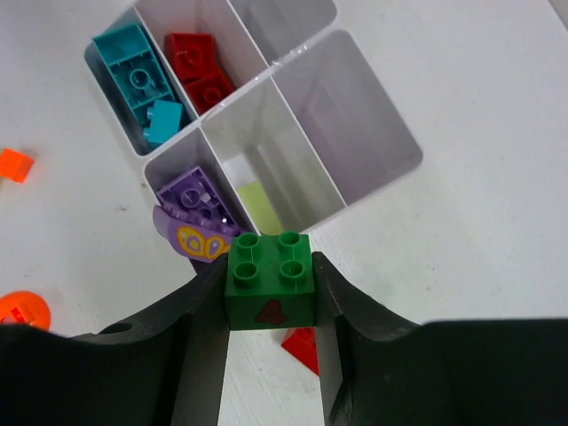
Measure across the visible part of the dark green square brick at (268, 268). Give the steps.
Physical size ≈ 3.5 cm
Opposite edges: (268, 236), (270, 328)
Size in the image = √((270 - 268)² + (328 - 236)²) = 92 px
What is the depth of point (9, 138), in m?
0.29
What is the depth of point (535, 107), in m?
0.37
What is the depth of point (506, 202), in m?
0.35
